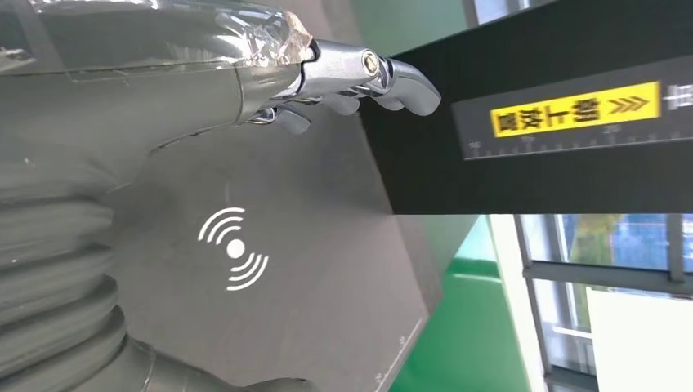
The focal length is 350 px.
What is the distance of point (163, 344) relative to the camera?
186 millimetres
